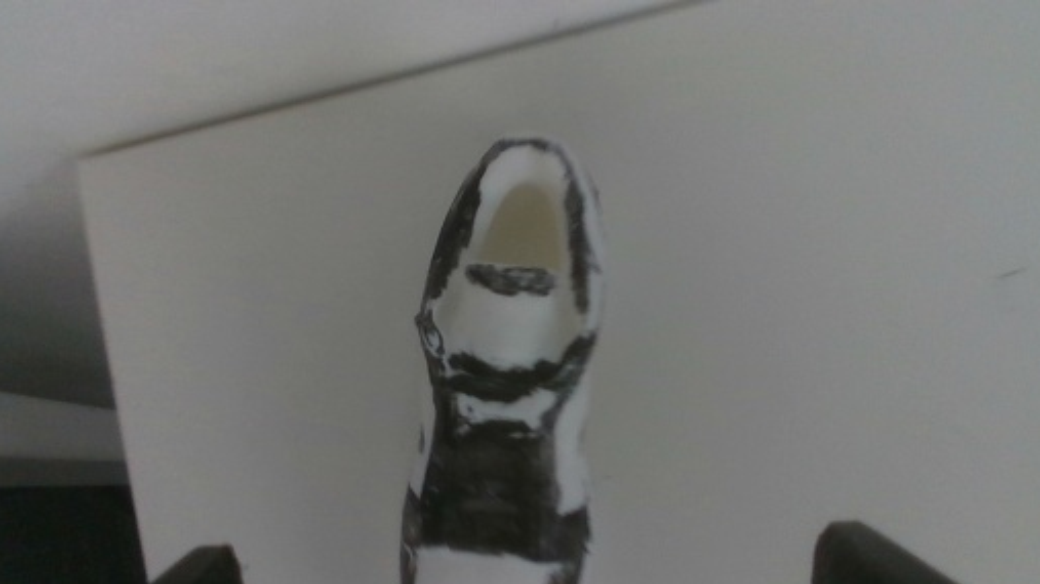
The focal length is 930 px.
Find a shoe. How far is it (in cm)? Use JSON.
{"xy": [499, 410], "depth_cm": 25.1}
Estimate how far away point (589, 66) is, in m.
0.328
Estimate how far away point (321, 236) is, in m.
0.330
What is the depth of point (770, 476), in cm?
29.8
